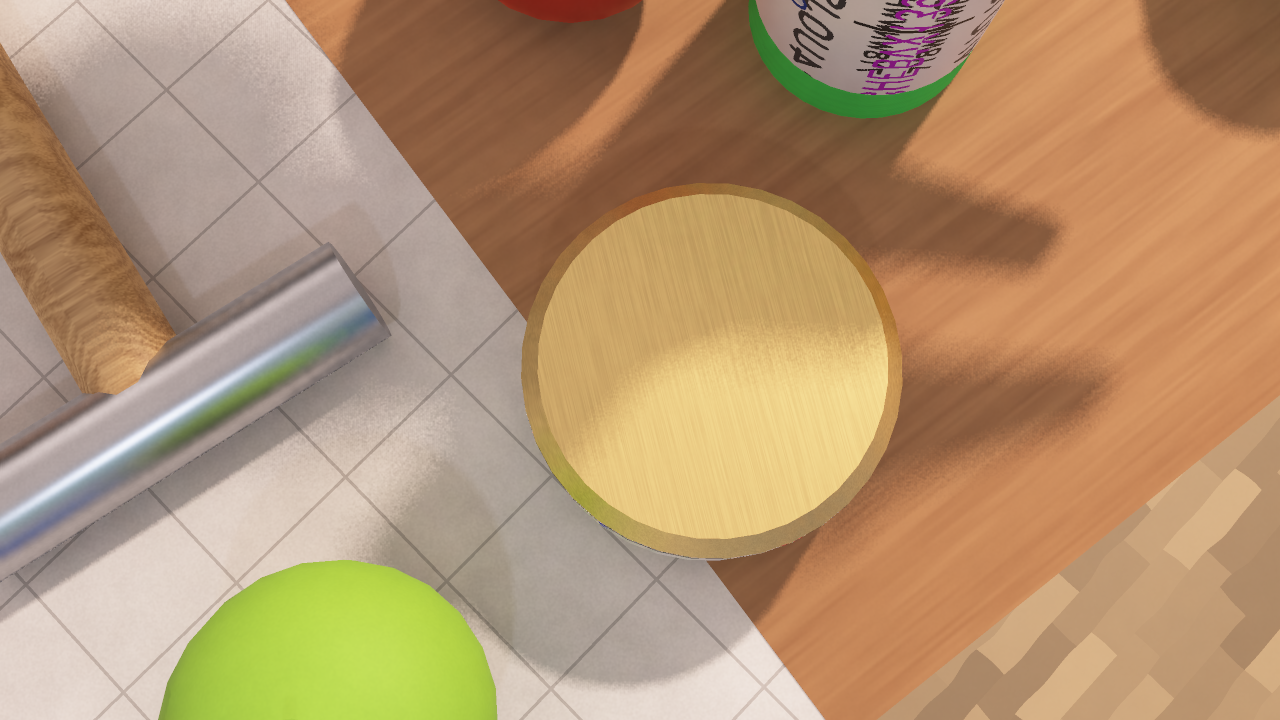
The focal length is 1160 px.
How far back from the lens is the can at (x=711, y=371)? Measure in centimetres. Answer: 25.5 cm
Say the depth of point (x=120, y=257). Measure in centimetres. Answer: 27.8 cm
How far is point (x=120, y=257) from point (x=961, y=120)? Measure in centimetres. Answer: 21.2 cm
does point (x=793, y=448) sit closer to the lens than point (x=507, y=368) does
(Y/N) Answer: Y
